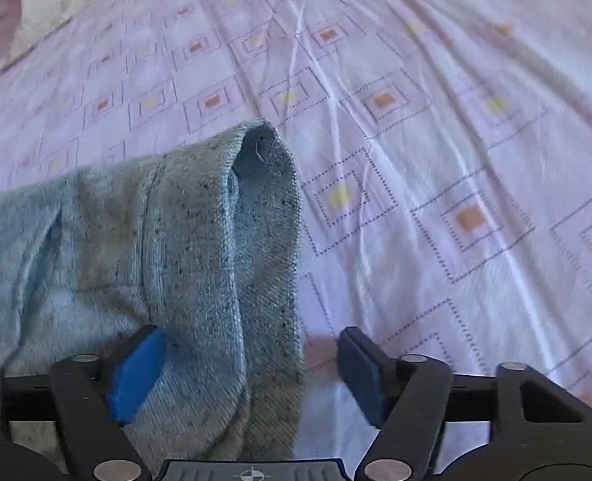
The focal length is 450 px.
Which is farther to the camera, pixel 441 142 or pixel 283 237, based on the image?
pixel 441 142

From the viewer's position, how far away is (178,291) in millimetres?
141

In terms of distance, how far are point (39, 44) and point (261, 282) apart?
0.59 meters

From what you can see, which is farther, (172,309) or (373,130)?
(373,130)

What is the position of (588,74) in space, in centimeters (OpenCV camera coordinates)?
(14.4, -7.8, 18.0)

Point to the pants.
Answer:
(157,251)

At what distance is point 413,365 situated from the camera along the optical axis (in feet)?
0.31

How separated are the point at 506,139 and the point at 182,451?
0.17 metres

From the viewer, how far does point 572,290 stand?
0.13 meters

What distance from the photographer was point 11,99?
44.6cm

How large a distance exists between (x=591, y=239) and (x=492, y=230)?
3.8 centimetres

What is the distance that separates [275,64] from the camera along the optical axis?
26.5 cm

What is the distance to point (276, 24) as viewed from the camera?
29.2 cm

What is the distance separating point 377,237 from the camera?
0.566 feet

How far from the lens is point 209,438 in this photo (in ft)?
0.41

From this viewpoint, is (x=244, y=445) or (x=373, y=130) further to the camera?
(x=373, y=130)

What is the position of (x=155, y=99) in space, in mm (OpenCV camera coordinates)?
(-96, -98, 297)

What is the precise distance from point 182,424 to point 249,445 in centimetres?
2.2
